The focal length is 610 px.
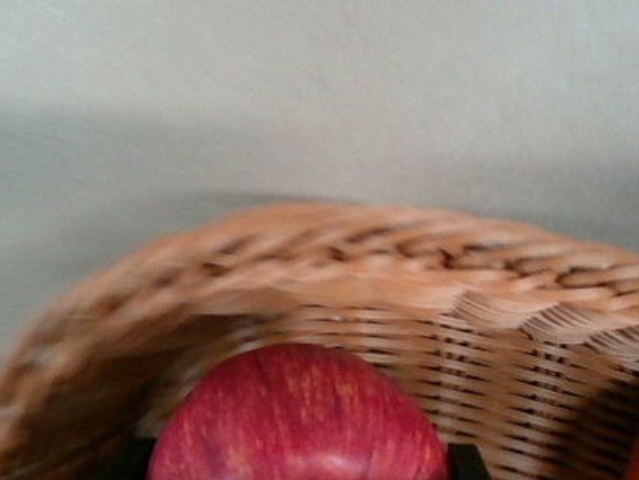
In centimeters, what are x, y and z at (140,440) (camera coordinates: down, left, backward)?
(5.0, 4.5, -15.1)

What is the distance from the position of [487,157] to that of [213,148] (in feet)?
0.299

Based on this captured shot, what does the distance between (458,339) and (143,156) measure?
0.406ft

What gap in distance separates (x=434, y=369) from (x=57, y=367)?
0.121 metres

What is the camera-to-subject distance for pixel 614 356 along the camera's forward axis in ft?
0.658

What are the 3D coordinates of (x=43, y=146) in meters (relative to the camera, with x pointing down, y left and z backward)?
(-0.031, 0.093, -0.208)

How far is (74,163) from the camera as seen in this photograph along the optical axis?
209mm

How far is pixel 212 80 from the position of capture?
0.200 m

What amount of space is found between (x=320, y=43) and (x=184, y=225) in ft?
0.249

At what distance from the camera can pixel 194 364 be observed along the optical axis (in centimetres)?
21.5

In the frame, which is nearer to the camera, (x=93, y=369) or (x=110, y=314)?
(x=110, y=314)

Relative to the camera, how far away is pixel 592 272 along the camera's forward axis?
0.148 metres

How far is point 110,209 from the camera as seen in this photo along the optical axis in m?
0.211

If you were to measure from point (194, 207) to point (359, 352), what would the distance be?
7.5 centimetres

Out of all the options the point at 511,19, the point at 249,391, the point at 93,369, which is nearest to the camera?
the point at 249,391

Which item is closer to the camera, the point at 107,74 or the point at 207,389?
the point at 207,389

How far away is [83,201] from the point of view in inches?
8.32

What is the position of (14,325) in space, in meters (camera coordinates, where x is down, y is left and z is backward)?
(0.031, 0.110, -0.222)

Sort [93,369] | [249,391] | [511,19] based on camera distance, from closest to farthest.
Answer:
[249,391] < [93,369] < [511,19]

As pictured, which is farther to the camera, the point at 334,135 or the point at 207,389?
the point at 334,135

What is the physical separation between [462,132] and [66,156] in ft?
0.437

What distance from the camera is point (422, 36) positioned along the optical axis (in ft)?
0.636

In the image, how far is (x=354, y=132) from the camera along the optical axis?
0.201 m
